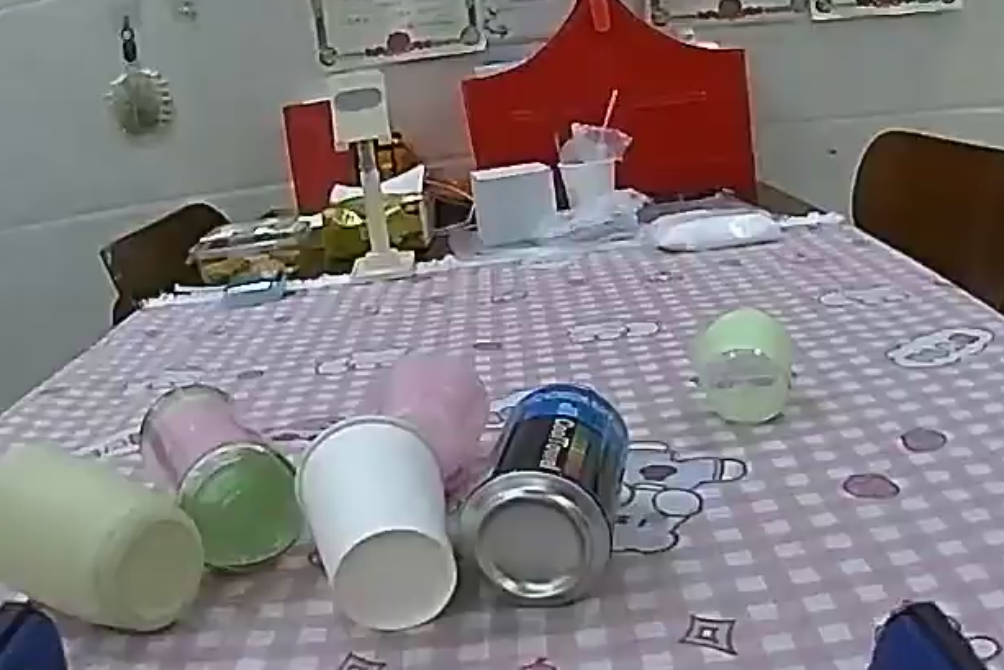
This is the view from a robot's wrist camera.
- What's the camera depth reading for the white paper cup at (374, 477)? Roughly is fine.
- 18 inches
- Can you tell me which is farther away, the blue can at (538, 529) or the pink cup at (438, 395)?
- The pink cup
